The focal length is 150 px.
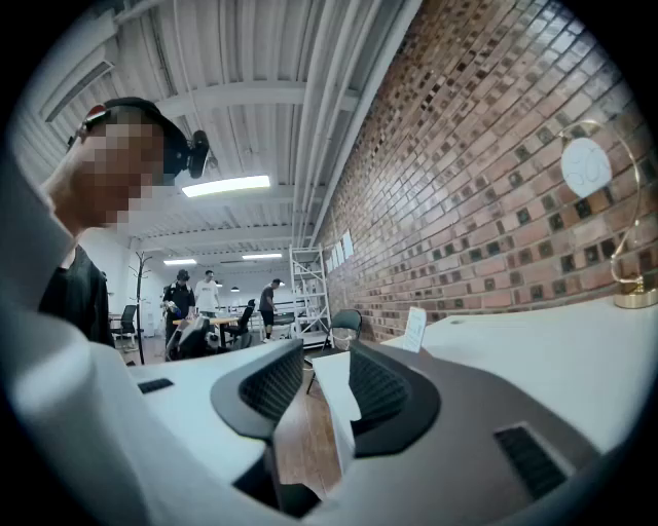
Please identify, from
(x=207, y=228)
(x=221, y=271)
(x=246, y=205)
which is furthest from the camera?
(x=221, y=271)

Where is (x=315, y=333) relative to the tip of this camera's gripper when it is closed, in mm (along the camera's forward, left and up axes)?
(2905, 243, -1388)

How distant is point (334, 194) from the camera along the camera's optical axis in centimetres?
209.6

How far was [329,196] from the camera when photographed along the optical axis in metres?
2.327

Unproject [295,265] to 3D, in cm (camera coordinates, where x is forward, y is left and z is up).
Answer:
(322.2, 66.6, -5.8)

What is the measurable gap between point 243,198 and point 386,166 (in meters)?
2.512

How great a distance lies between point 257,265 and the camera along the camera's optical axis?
441.1cm

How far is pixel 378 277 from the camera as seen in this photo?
1.178 m

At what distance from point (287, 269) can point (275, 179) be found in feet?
8.854

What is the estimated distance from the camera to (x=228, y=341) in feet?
10.227

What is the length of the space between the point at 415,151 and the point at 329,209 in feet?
5.891

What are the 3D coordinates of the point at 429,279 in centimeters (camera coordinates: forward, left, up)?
(71.1, -51.9, -8.8)

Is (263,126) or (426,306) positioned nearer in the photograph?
(426,306)

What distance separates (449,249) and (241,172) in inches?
111.91

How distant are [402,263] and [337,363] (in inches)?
29.12

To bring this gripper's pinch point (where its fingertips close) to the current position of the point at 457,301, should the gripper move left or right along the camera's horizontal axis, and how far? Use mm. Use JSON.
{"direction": "right", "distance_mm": 571}

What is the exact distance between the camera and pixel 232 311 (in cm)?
395.2

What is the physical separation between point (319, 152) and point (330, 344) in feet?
9.827

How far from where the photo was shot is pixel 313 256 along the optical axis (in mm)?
3567

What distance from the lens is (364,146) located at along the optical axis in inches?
46.32

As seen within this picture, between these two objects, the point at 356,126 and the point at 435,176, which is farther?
the point at 356,126

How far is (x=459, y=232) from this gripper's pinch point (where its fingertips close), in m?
0.725

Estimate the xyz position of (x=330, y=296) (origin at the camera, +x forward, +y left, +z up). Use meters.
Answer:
(2.714, -0.055, -0.595)

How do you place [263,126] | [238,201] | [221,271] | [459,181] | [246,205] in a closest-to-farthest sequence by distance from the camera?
[459,181] < [263,126] < [238,201] < [246,205] < [221,271]

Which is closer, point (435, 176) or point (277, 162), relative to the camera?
point (435, 176)

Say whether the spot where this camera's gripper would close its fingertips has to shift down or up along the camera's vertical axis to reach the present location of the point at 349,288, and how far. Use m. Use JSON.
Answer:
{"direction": "down", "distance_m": 0.246}

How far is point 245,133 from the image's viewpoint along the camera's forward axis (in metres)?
1.509
